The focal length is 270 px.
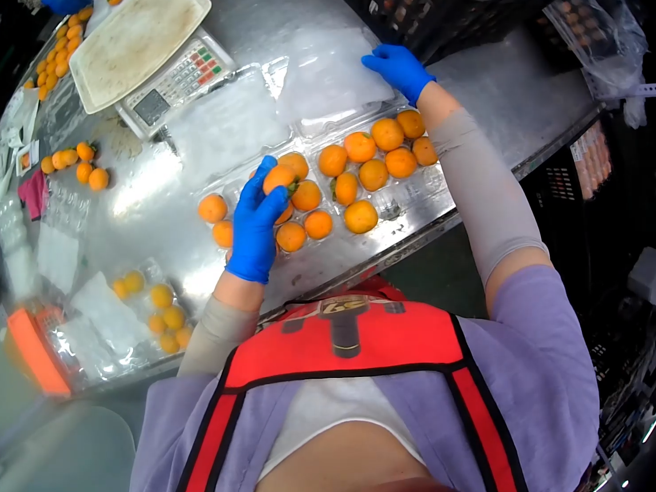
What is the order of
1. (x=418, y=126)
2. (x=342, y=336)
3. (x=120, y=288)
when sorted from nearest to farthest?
(x=342, y=336) < (x=418, y=126) < (x=120, y=288)

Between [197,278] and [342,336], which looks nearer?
[342,336]

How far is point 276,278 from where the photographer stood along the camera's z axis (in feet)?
1.692

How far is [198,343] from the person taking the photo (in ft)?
1.102

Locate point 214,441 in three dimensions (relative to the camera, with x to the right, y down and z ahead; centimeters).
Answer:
(-8.4, 15.8, 16.3)

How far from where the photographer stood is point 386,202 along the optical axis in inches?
19.35

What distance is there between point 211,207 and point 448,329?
1.314ft

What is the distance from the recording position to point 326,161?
43.3 cm

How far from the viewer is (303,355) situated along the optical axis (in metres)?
0.230

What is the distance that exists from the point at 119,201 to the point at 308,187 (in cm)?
41.8

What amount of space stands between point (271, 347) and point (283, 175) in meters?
0.213

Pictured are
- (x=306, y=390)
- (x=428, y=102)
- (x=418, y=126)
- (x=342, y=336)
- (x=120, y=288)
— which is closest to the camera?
(x=306, y=390)

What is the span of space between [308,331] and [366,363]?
0.068 m

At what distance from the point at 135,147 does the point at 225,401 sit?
0.516 m

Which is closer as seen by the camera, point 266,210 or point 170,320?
point 266,210

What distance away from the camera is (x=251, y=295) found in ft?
1.149

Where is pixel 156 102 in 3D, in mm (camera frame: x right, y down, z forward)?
(-304, -264, 374)

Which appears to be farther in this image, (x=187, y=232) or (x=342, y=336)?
(x=187, y=232)

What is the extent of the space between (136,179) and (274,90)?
0.336m

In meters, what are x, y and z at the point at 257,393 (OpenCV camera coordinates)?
(-0.056, 0.125, 0.200)

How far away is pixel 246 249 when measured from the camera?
1.094ft

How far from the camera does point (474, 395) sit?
6.77 inches

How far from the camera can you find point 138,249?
1.621 ft
